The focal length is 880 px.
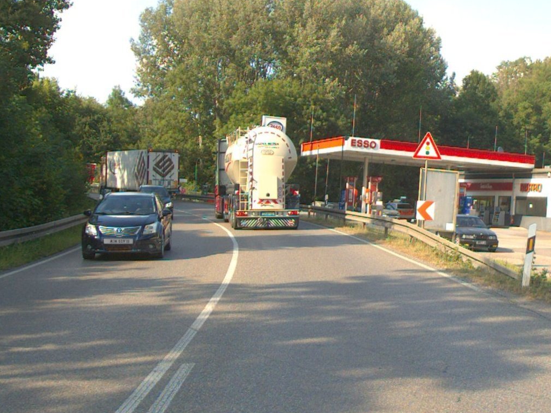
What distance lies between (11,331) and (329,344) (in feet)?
11.9

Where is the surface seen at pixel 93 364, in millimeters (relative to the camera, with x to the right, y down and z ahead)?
(-1615, 1346, 8162)

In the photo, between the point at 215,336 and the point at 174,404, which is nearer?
the point at 174,404

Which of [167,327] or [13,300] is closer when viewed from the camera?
[167,327]

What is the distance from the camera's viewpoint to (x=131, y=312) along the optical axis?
11608 mm

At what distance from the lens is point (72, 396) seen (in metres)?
6.92

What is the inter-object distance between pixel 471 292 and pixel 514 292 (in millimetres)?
690

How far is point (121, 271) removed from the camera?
17630 millimetres

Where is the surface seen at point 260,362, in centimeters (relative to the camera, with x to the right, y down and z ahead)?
(-13, 135, 809)

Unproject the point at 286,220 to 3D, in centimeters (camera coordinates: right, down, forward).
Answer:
(42, 51, 3351)

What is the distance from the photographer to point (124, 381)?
7353mm

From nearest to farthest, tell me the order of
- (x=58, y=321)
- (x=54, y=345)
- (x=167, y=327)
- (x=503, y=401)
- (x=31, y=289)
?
1. (x=503, y=401)
2. (x=54, y=345)
3. (x=167, y=327)
4. (x=58, y=321)
5. (x=31, y=289)

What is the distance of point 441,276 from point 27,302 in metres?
7.10

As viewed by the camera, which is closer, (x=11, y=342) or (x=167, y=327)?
(x=11, y=342)

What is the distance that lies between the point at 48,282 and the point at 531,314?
852 centimetres

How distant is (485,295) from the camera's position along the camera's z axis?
13.1 meters

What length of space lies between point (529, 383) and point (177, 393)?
111 inches

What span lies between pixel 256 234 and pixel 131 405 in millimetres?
24130

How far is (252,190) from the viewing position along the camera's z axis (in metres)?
33.3

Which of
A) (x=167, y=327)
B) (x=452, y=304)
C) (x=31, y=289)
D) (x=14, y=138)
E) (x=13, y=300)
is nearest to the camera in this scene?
(x=167, y=327)

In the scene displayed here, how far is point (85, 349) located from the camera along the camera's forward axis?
29.2 ft

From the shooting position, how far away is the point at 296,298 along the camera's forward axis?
13.0 meters

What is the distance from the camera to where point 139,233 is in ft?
68.4
